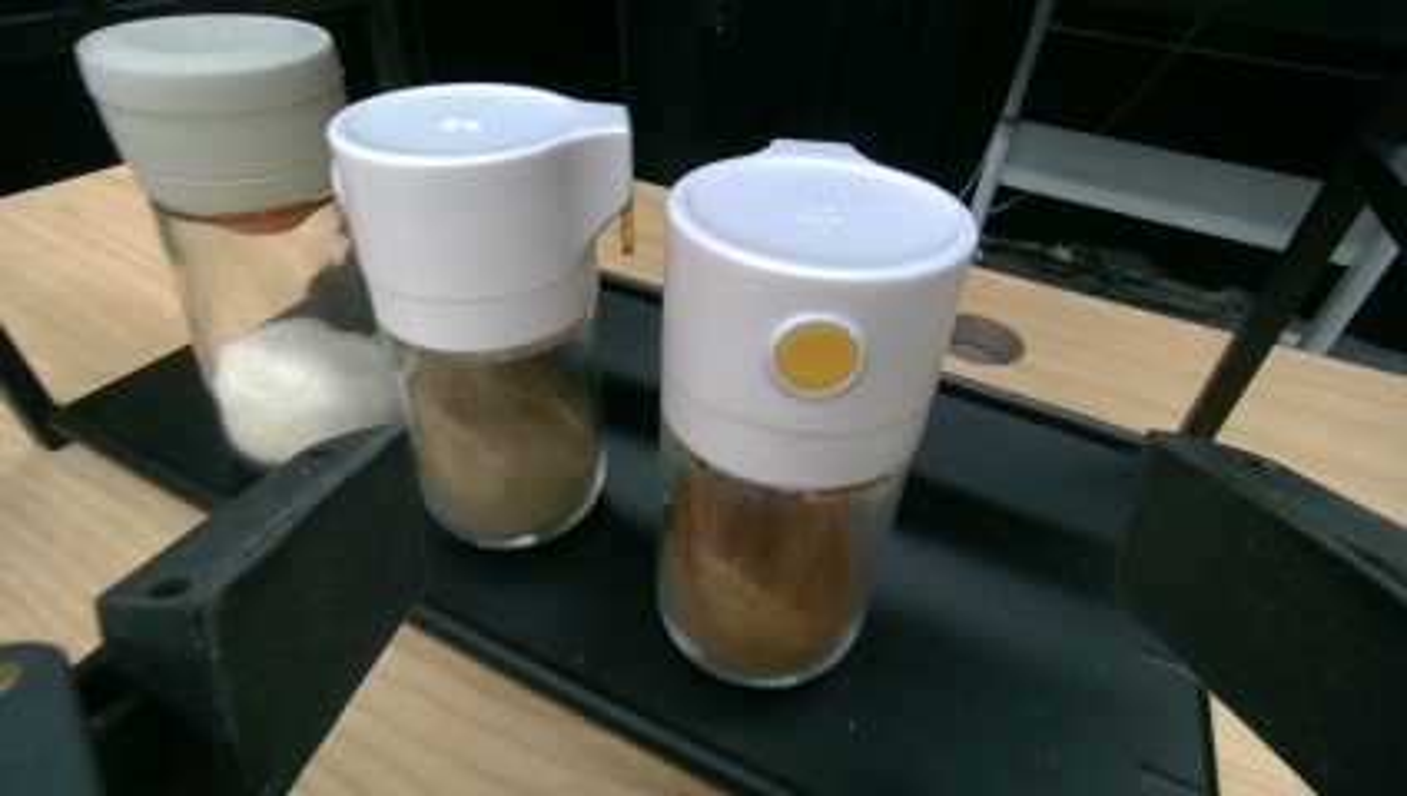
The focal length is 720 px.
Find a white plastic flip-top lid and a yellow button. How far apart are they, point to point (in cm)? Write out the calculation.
White plastic flip-top lid: pixel (824, 243), depth ≈ 12.7 cm
Yellow button: pixel (817, 346), depth ≈ 12.4 cm
Difference in the image plane ≈ 1.8 cm
Depth difference = 12.7 - 12.4 = 0.3 cm
Straight-line distance = sqrt(difference in the image plane^2 + depth difference^2) = sqrt(1.8^2 + 0.3^2) = 1.8 cm
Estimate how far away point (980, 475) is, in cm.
27.0
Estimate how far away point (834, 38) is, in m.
1.848
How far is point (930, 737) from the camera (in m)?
0.190
